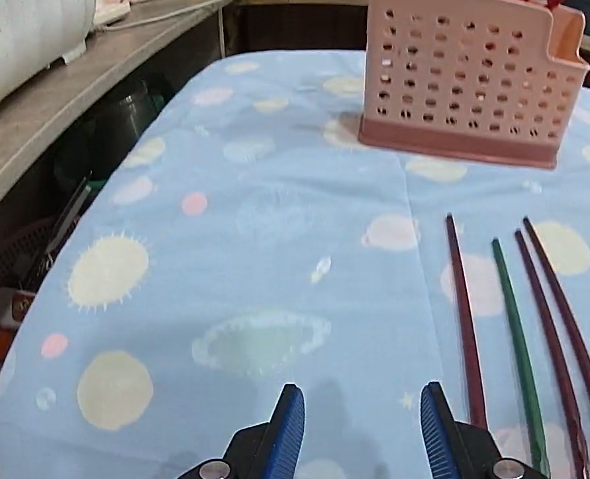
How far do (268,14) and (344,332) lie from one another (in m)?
0.863

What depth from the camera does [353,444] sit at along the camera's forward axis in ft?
0.550

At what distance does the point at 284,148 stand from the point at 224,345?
19.1 cm

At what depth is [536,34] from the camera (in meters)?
0.237

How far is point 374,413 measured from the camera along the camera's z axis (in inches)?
6.99

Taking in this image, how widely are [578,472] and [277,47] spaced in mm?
976

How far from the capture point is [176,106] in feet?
1.403

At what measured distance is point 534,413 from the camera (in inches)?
6.39

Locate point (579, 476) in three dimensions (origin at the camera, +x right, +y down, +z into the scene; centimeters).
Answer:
(13.4, 11.3, 13.5)

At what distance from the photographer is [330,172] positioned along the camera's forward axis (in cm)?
31.4

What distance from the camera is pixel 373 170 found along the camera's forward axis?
0.313m

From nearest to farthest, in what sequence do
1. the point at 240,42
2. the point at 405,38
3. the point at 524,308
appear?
the point at 524,308
the point at 405,38
the point at 240,42

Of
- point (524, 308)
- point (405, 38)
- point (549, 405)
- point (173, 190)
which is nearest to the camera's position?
point (549, 405)

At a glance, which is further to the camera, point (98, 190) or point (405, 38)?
point (98, 190)

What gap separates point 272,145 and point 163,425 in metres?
0.244

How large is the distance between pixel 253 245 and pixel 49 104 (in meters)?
0.267

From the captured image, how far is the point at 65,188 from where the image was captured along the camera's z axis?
0.642 m

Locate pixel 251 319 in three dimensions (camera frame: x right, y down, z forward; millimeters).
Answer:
(-25, 43, 222)

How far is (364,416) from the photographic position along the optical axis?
177mm

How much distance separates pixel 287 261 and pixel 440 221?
10.8 centimetres

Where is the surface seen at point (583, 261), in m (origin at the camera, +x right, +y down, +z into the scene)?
(0.200, 0.010, 0.234)

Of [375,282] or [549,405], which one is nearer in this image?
[549,405]
